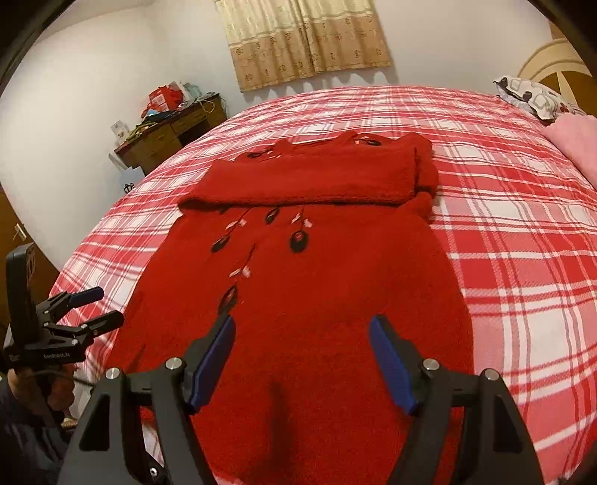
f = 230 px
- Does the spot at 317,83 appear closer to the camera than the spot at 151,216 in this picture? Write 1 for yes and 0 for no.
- 0
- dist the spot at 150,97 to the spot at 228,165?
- 239.1 cm
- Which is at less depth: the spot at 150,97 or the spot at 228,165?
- the spot at 228,165
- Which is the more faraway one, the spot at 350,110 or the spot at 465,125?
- the spot at 350,110
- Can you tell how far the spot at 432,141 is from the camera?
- 31.8 cm
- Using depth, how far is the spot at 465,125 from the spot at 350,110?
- 33.8 cm
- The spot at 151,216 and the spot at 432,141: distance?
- 56.3 cm
